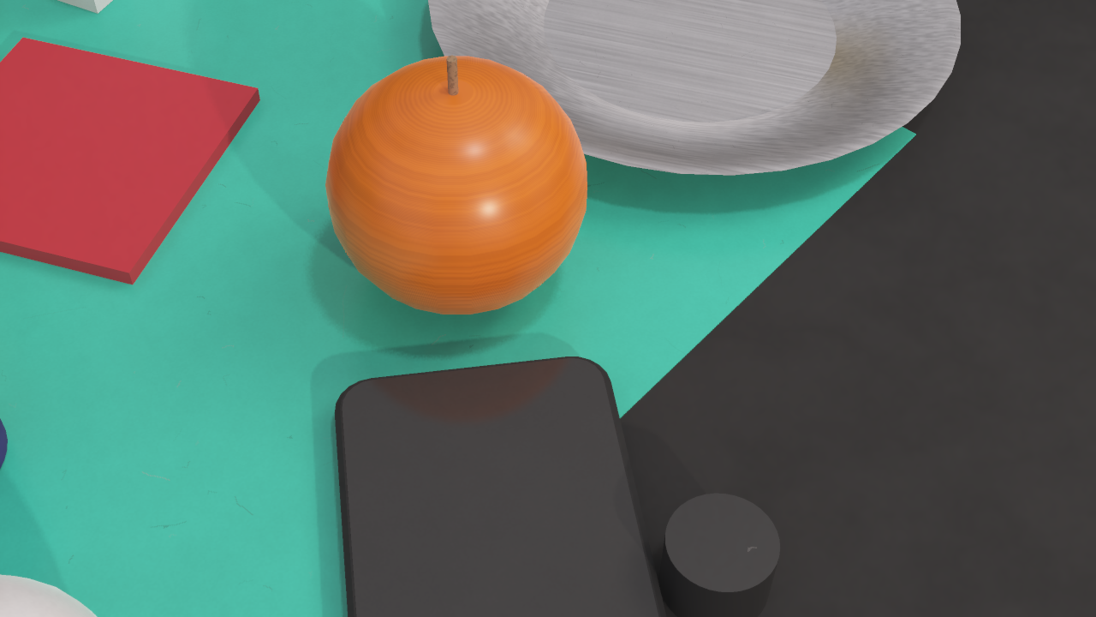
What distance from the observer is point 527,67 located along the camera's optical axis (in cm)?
42.2

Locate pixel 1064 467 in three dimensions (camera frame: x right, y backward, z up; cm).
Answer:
(12.7, -33.8, -3.9)

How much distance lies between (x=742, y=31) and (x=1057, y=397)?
161mm

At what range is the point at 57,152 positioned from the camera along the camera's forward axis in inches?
15.80

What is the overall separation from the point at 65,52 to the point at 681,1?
0.198 m

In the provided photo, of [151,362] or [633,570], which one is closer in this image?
[633,570]

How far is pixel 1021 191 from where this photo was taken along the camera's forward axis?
404 mm

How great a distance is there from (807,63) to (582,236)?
0.103 meters

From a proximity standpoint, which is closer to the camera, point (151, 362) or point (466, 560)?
point (466, 560)

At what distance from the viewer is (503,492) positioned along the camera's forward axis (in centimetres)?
32.1

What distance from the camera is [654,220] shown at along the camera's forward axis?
39.3 cm

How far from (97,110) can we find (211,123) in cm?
3.5

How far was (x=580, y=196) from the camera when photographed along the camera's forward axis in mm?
346

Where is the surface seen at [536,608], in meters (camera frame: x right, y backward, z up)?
(-0.003, -0.301, -0.066)

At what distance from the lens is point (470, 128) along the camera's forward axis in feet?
1.071

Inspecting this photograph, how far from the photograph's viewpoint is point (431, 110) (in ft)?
1.080

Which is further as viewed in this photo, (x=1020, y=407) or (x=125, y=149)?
(x=125, y=149)
